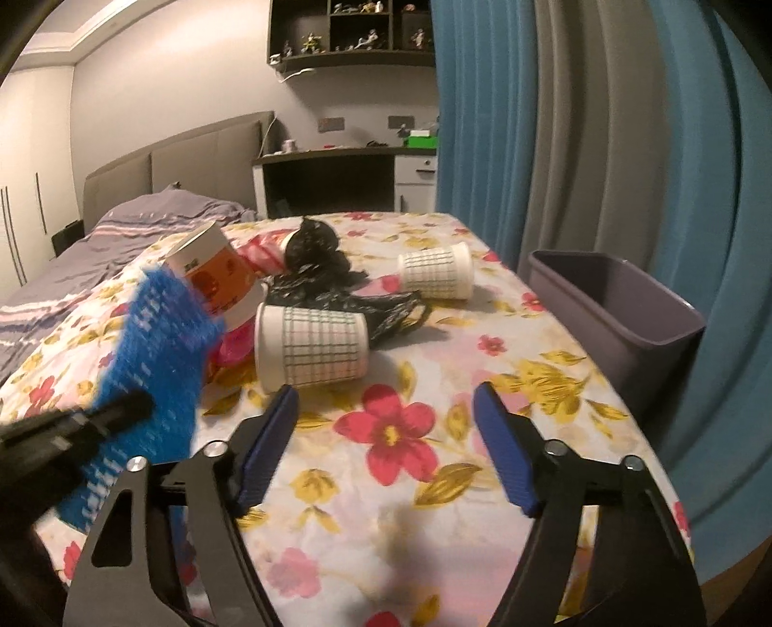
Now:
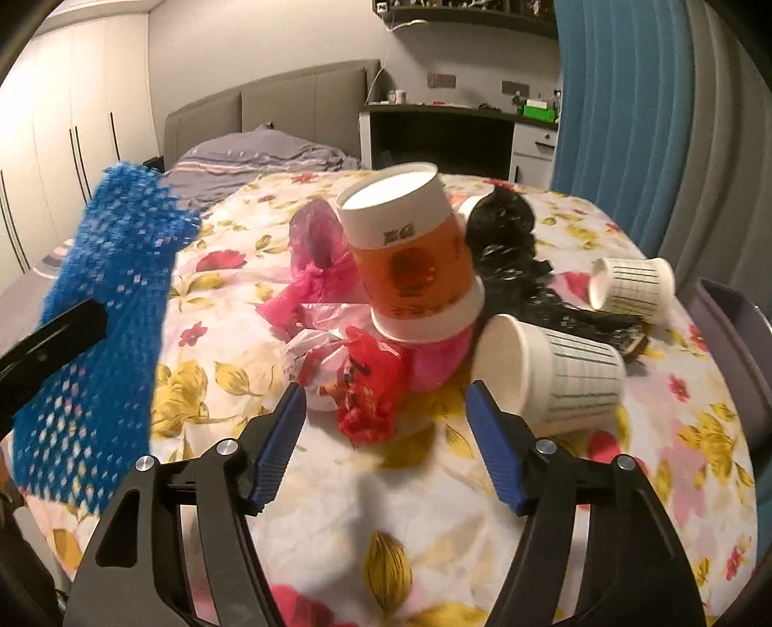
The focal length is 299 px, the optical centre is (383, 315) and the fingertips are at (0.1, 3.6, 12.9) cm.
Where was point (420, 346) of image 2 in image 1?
[223, 335]
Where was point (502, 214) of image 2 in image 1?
[308, 240]
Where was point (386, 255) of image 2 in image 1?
[188, 279]
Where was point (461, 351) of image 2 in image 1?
[251, 337]
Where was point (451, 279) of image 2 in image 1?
[228, 287]
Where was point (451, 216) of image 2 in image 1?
[225, 248]
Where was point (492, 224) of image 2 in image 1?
[302, 249]
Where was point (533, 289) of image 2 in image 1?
[323, 290]
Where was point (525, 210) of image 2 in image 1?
[328, 233]
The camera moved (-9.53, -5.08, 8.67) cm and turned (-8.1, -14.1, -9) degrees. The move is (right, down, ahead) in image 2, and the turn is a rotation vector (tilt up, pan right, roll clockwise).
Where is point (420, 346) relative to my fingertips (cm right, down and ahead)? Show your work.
Match in image 1: (223, 335)
Lens distortion: too large to triangulate
Depth by eye ≈ 16.3 cm
Right of the camera = (x − centre x) × depth / focal length = (420 − 383) × 16.3 / 299 = 2.0 cm
Down from the camera = (y − centre y) × depth / focal length = (346 − 315) × 16.3 / 299 = 1.7 cm
Offset = (right, down, depth) − fingertips = (2.0, 1.7, 16.3) − (0.1, 3.6, 12.9) = (1.9, -1.9, 3.4) cm
Between the fingers? no
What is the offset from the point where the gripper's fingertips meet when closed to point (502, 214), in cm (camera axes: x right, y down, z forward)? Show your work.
Match in image 1: (308, 240)
Lens distortion: too large to triangulate
Depth by eye ≈ 24.5 cm
Right of the camera ≈ 10.8 cm
Down from the camera ≈ -9.1 cm
Offset = (right, down, depth) − fingertips = (10.8, -9.1, 24.5) − (0.1, 3.6, 12.9) = (10.7, -12.7, 11.6) cm
Between the fingers? no
